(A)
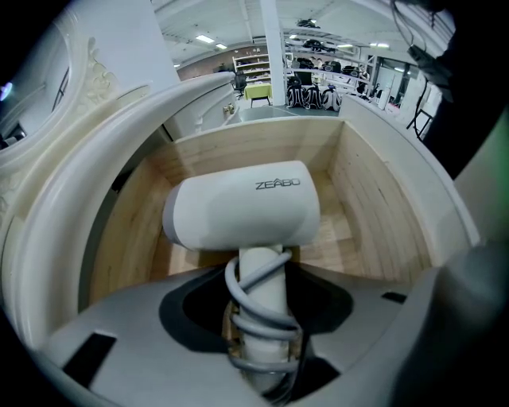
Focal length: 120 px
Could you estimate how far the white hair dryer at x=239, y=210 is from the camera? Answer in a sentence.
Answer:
The camera is 0.070 m from the white hair dryer at x=239, y=210.
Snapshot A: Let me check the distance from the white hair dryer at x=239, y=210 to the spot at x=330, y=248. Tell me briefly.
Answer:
Estimated: 0.111 m.
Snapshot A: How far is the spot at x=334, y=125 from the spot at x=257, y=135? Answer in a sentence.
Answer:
That's roughly 0.090 m.
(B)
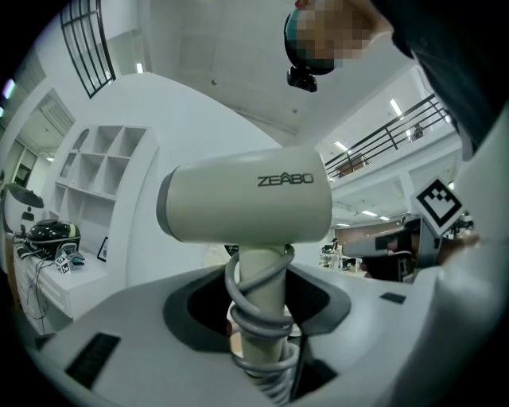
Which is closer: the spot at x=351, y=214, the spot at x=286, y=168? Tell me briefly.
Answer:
Looks like the spot at x=286, y=168.
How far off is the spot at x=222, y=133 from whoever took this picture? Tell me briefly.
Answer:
Roughly 1.196 m from the viewpoint.
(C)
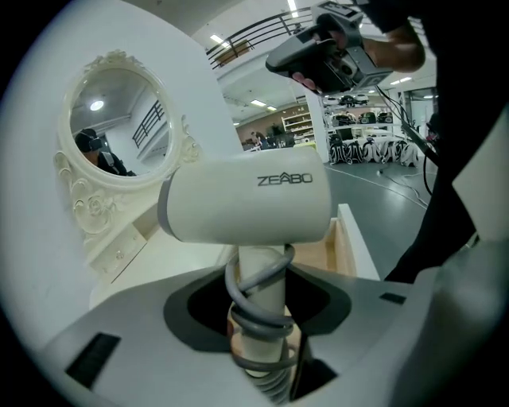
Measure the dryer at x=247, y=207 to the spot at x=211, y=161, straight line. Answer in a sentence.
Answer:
It's about 0.044 m.
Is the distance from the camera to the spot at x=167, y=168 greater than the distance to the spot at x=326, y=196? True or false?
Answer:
True.
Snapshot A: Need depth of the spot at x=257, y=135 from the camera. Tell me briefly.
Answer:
Around 0.120 m.
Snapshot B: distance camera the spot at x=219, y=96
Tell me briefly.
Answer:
Estimated at 3.290 m.
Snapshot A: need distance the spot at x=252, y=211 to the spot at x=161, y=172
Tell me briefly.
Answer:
Just about 0.166 m.
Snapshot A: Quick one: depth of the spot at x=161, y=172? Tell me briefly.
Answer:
Somewhere near 0.148 m.
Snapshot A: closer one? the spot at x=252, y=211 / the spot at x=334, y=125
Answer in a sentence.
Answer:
The spot at x=252, y=211 is in front.
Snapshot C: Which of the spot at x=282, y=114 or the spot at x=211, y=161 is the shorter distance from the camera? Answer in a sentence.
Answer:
That's the spot at x=211, y=161.
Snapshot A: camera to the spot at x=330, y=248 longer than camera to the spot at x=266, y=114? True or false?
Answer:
False.
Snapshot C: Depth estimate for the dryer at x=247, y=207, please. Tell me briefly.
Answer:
Maybe 0.069 m.
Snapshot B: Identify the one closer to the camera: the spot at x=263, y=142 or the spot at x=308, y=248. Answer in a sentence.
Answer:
The spot at x=308, y=248 is closest.
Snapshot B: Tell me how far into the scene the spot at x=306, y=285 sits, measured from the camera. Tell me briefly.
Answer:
0.069 m or so.
